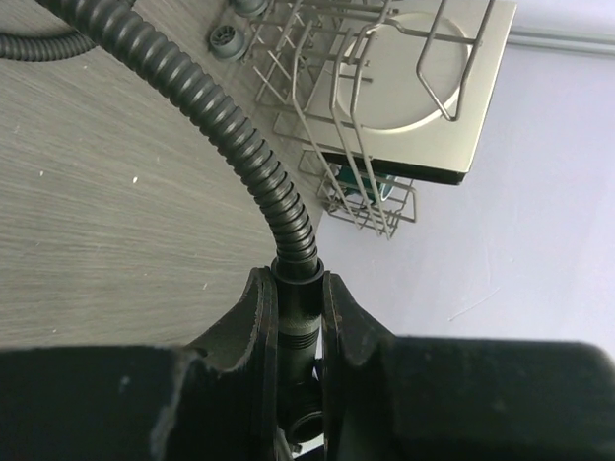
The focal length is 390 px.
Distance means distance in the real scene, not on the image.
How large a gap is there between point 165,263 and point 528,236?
0.655m

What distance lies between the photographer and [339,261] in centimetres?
82.0

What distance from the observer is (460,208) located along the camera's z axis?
0.768m

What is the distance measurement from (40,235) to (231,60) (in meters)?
0.218

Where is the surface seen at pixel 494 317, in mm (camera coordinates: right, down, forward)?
(354, 165, 726)

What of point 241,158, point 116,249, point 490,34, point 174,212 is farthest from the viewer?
point 490,34

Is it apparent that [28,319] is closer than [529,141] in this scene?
Yes

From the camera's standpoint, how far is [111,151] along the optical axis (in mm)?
299

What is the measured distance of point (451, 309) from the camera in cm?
74.8

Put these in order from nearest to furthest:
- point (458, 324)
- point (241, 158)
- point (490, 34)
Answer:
1. point (241, 158)
2. point (490, 34)
3. point (458, 324)

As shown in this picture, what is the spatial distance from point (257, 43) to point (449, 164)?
0.227 meters

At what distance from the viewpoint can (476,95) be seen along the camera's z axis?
15.89 inches

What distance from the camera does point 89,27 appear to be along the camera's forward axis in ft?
0.288

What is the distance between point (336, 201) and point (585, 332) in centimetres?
50.6

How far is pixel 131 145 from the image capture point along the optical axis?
0.315 m

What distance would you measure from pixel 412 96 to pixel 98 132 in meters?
0.319

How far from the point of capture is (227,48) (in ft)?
1.146

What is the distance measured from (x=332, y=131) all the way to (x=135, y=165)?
0.699 feet

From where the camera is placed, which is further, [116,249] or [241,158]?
[116,249]

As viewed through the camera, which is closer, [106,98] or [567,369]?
[567,369]

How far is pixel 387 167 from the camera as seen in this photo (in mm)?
466

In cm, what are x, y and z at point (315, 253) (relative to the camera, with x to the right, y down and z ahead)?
(0.3, 0.8, 13.2)

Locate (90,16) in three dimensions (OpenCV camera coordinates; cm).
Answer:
(-4.9, -4.8, 8.6)
